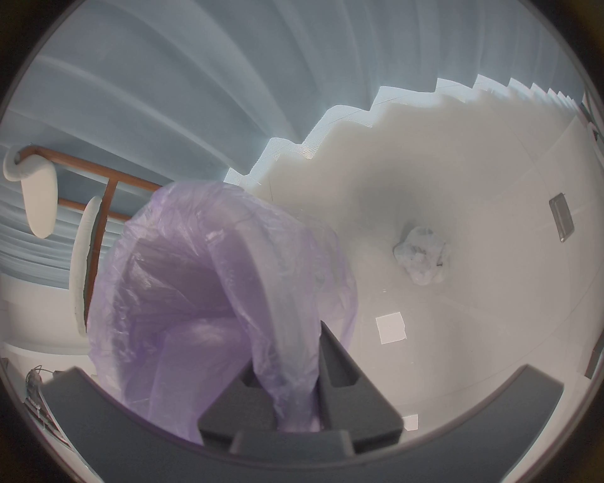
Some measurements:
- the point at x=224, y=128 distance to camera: 36 centimetres
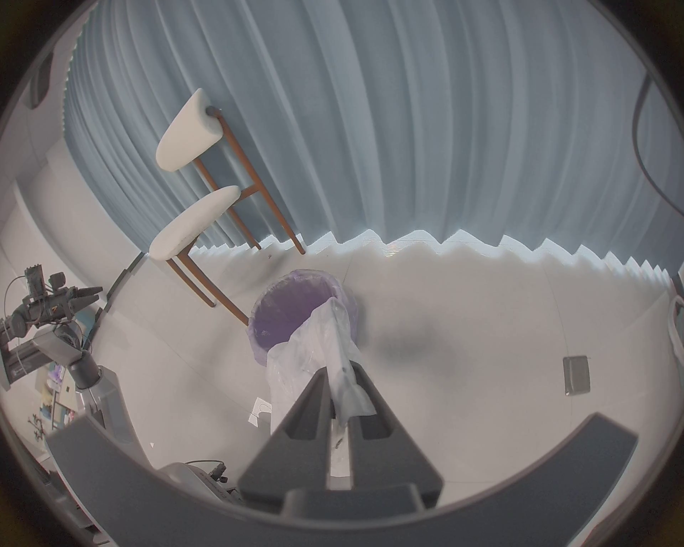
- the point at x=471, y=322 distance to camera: 48 centimetres
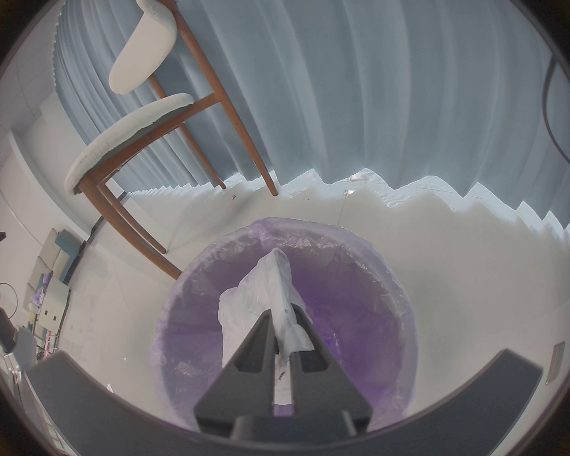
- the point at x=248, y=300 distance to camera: 11 centimetres
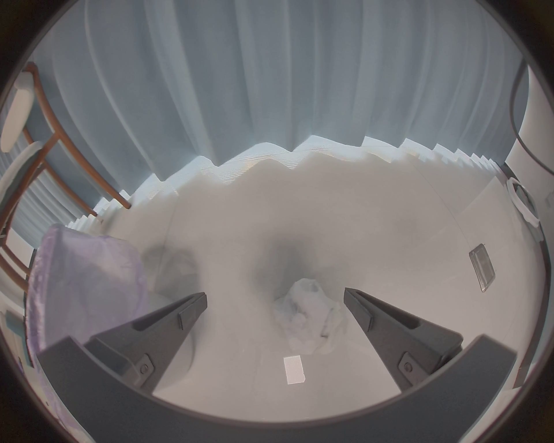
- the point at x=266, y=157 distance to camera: 48 centimetres
